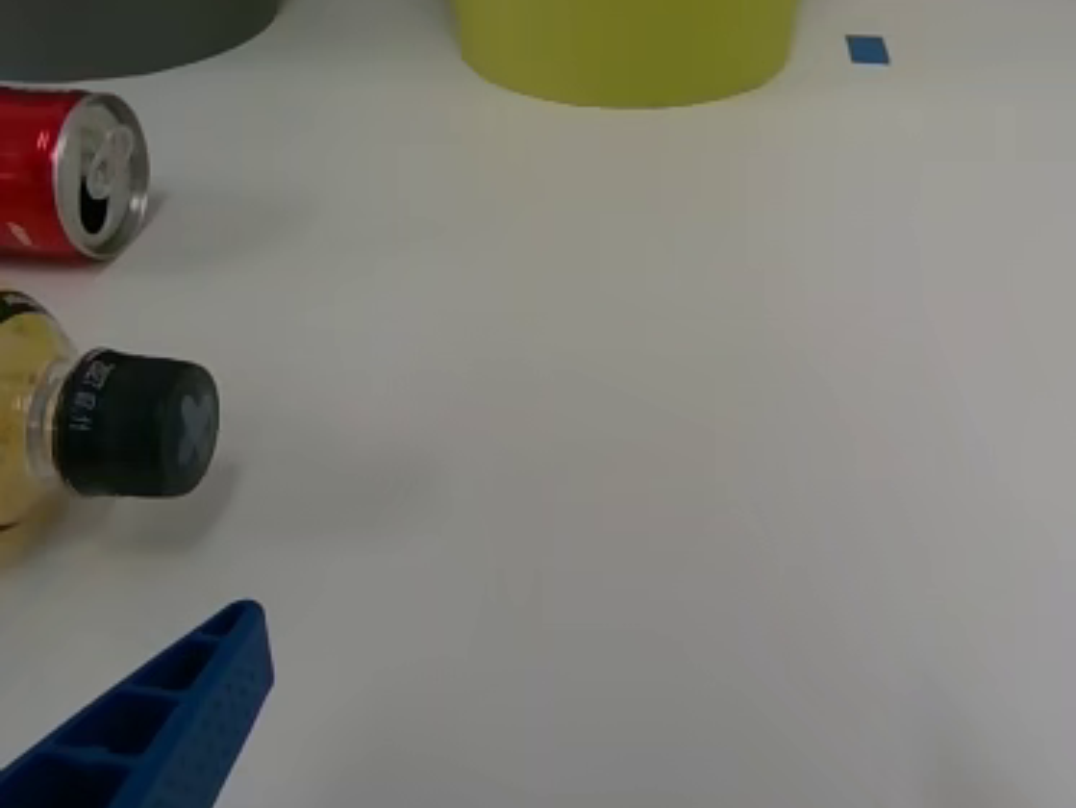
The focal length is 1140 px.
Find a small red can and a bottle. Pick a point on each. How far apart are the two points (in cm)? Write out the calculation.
Small red can: at (59, 171), depth ≈ 33.3 cm
Bottle: at (56, 416), depth ≈ 23.2 cm
Difference across the image ≈ 8.3 cm
Depth difference = 33.3 - 23.2 = 10.1 cm
Total distance = √(difference across the image² + depth difference²) = √(8.3² + 10.1²) = 13.1 cm
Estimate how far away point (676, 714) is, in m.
0.229
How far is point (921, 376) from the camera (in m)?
0.329
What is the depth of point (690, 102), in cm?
48.5
